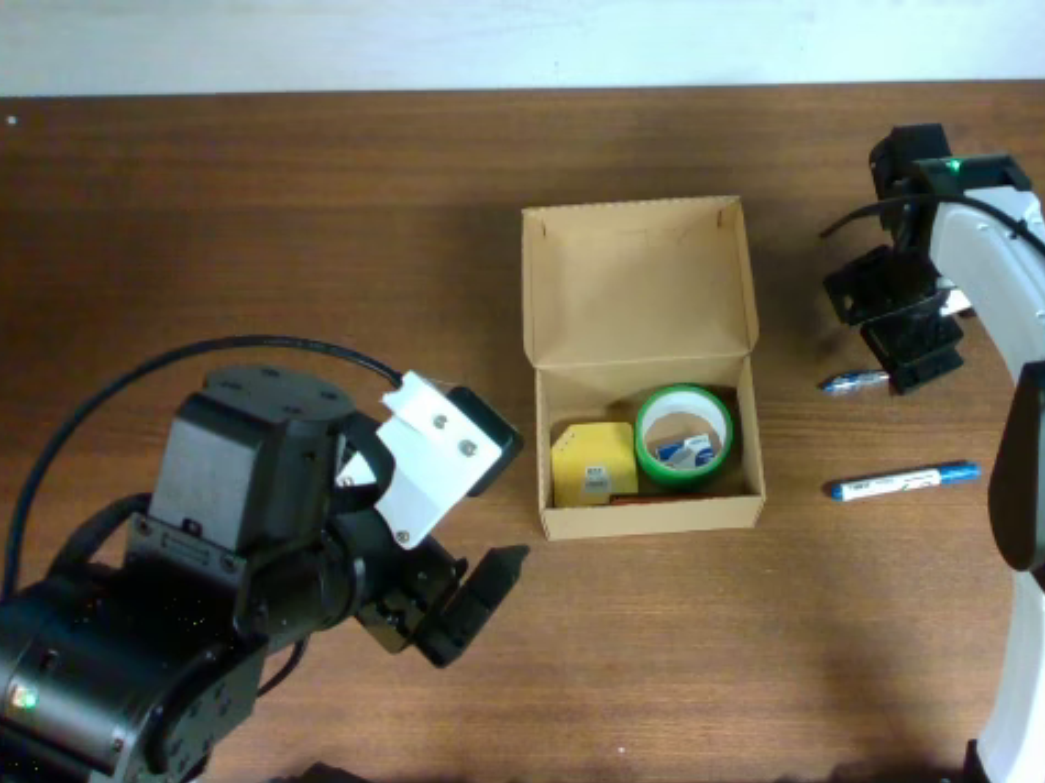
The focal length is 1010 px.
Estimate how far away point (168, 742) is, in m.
0.340
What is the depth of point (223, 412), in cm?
37.1
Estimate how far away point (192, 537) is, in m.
0.380
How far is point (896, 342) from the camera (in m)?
0.841
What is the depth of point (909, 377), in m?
0.851
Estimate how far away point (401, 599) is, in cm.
50.0
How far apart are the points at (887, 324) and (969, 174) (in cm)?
18.1
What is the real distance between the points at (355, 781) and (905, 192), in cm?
56.4
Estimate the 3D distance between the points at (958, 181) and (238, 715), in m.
0.540
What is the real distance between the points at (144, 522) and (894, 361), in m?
0.615
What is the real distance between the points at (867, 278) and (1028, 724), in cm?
39.0
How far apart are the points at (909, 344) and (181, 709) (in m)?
0.647
